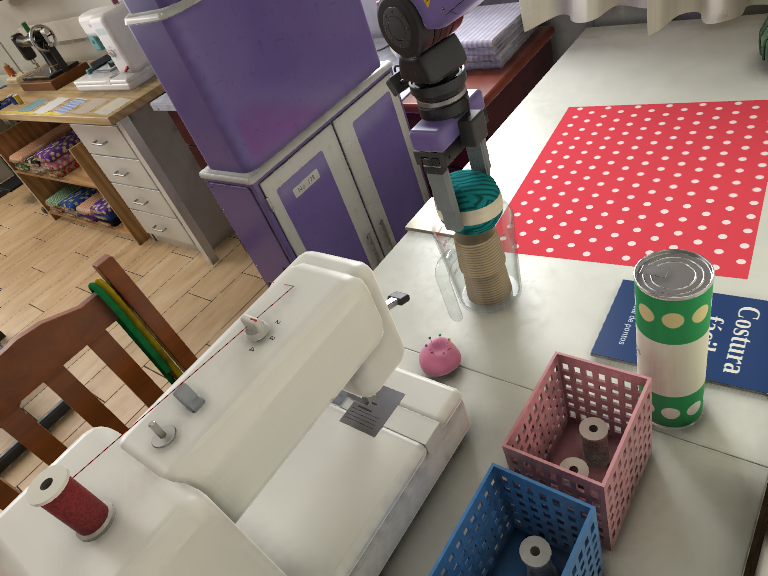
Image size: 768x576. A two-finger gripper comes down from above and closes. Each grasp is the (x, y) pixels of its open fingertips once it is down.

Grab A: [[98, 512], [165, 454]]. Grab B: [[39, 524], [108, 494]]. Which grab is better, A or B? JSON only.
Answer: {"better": "B", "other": "finger_hits_object"}

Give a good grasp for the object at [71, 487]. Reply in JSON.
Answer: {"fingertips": [[44, 538], [102, 475]]}

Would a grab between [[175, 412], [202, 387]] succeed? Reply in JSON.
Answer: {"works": true}

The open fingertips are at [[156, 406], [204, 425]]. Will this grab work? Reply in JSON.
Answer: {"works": false, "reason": "slips"}

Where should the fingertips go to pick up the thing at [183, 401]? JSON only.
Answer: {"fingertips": [[179, 427], [198, 377]]}

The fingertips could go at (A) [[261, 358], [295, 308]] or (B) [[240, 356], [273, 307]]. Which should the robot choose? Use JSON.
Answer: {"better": "B", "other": "misses"}

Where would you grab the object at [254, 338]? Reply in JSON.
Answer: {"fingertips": [[255, 314], [258, 349]]}

